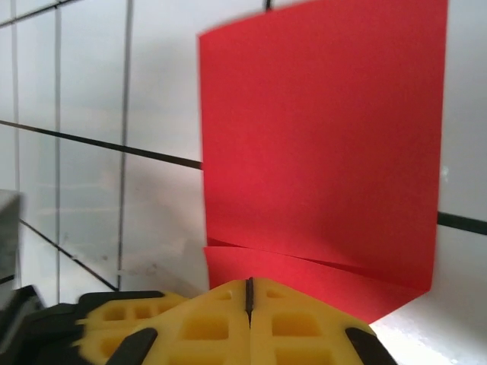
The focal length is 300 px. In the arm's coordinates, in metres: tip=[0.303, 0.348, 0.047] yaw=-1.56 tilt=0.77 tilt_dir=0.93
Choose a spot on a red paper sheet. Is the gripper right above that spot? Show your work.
Red paper sheet: pixel (322, 91)
Going straight down, the gripper lands at: (302, 268)
Gap right in the picture ≈ 0.011 m
Gap up in the picture ≈ 0.068 m
Picture right, in the arm's axes = (cos(yaw), sin(yaw)) = (cos(-1.56), sin(-1.56)) = (0.011, -1.000)
Picture up, in the arm's axes = (-sin(yaw), cos(yaw)) = (1.000, 0.011)
Move = gap right × picture right + gap up × picture up = 0.011 × (0.011, -1.000) + 0.068 × (1.000, 0.011) = (0.068, -0.010) m
Goal = tip + move = (0.303, 0.348) + (0.068, -0.010) = (0.371, 0.338) m
Length of the move = √(0.068² + (-0.010)²) = 0.069 m
Lined up (within 0.02 m)? 0.069 ≥ 0.02, so no
